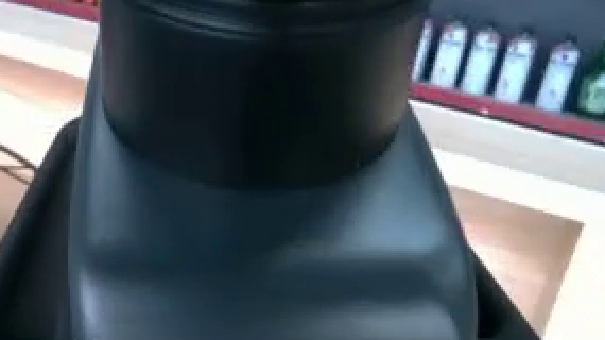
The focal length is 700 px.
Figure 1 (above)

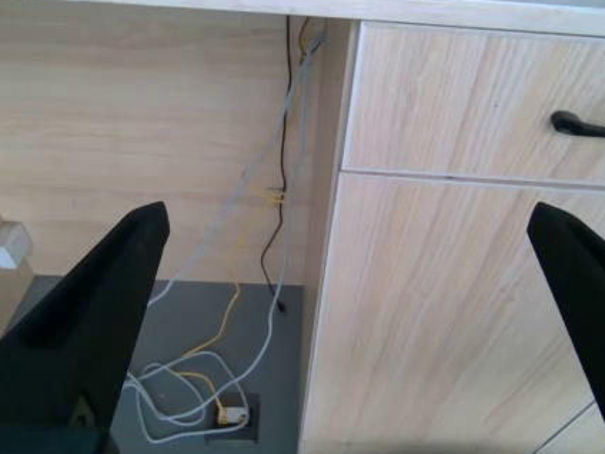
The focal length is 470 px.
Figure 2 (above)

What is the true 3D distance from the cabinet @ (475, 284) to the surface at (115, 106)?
They're about 758 mm apart.
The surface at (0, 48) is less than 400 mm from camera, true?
no
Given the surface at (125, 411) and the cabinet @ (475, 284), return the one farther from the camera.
The surface at (125, 411) is deeper.
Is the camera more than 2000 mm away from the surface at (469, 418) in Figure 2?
no
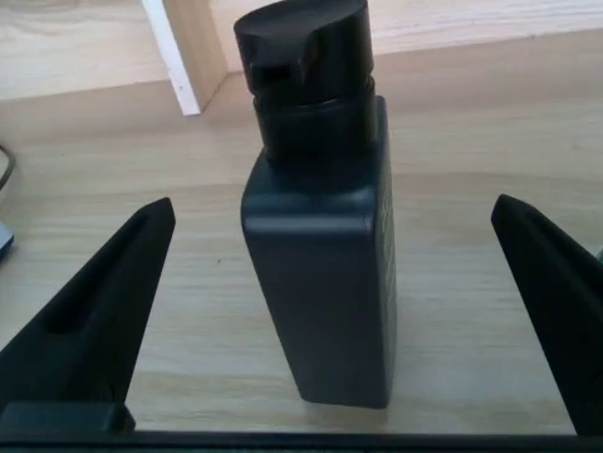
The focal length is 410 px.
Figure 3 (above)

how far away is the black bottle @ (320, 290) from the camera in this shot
The black bottle @ (320, 290) sits about 113 mm away.
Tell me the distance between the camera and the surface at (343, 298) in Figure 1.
67 mm or so.
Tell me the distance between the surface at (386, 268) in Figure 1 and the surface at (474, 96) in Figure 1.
Roughly 1771 mm.
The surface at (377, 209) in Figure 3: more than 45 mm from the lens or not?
yes
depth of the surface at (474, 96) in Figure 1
1787 mm.
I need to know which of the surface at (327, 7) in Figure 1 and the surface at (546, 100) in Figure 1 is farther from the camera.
It would be the surface at (546, 100) in Figure 1.
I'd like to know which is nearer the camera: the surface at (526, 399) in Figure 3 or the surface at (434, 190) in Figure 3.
Looks like the surface at (526, 399) in Figure 3.
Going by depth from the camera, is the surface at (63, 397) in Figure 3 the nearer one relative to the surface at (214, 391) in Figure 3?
yes
